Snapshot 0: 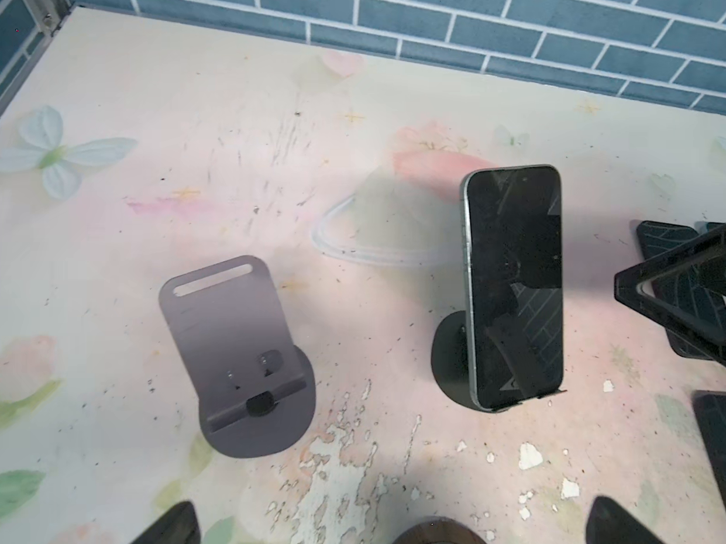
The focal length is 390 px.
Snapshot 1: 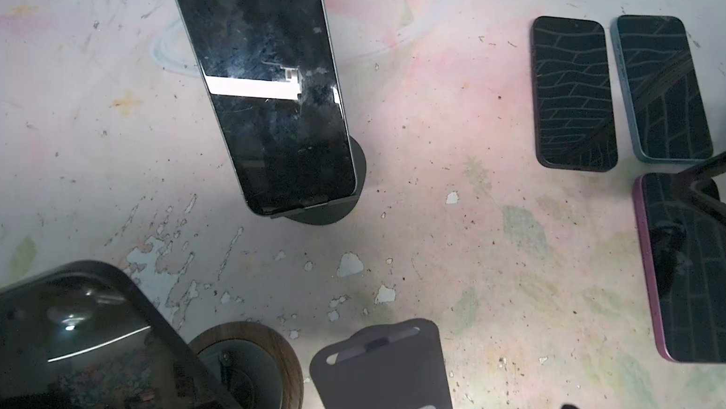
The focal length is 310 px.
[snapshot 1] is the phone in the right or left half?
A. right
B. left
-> A
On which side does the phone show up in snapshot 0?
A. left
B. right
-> B
